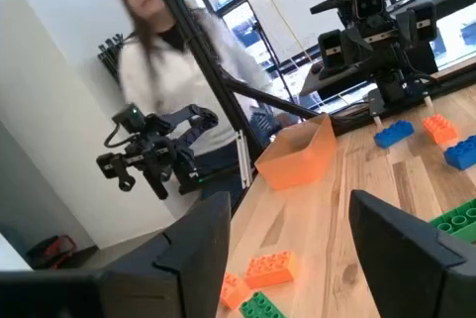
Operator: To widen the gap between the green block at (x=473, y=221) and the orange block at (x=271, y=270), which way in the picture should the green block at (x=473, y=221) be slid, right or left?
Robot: Right
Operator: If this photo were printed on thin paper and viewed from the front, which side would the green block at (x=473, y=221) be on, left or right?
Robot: Right
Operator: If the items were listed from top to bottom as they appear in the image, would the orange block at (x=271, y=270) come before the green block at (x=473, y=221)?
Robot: No
